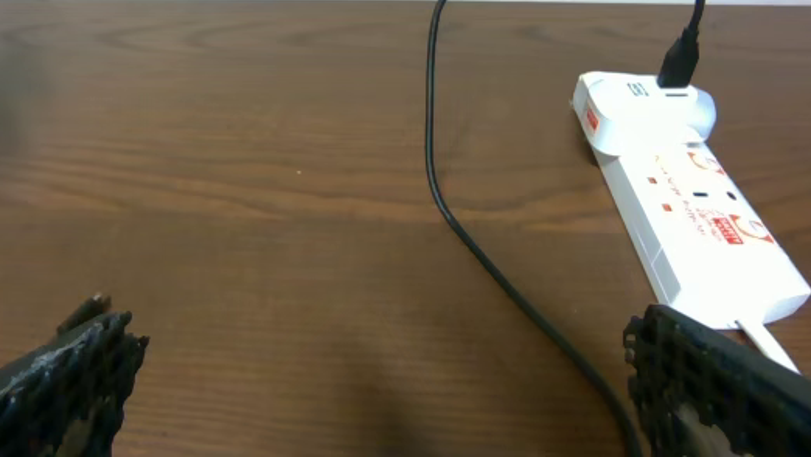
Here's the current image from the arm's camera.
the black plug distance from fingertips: 28.2 centimetres
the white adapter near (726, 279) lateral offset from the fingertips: Right by 16.4 centimetres
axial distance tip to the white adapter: 12.1 centimetres
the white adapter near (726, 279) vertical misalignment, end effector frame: Down by 6.9 centimetres
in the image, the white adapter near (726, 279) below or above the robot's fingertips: Above
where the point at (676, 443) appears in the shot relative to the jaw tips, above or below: Below
